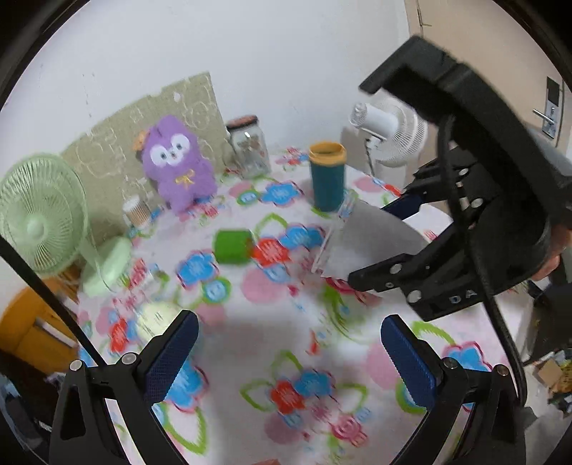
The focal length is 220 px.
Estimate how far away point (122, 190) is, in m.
0.407
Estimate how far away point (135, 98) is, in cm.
31.1
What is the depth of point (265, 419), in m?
0.176
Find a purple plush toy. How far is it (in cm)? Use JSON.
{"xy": [173, 162], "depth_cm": 38.7}
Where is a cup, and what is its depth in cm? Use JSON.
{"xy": [328, 157], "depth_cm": 28.9}
